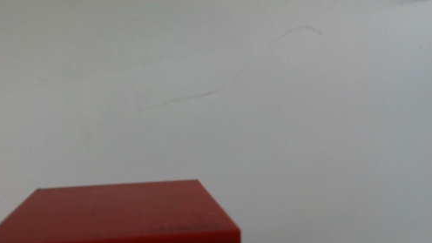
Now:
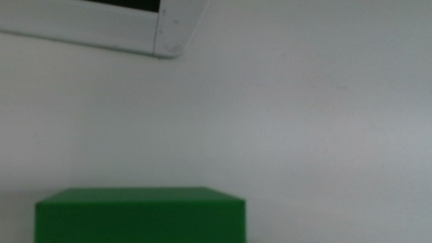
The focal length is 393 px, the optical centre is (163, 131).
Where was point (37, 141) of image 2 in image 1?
out of view
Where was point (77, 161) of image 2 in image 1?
out of view
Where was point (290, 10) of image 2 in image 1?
out of view
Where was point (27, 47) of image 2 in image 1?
out of view
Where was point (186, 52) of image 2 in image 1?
out of view
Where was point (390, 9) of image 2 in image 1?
out of view
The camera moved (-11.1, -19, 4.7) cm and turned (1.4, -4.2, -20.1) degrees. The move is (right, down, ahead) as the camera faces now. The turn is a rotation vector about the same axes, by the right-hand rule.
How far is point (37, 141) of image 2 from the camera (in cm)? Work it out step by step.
In image 1: out of view, so can't triangulate
Estimated depth ≈ 15.5 cm
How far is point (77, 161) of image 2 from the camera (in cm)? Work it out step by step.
In image 1: out of view, so can't triangulate
Estimated depth ≈ 15.5 cm
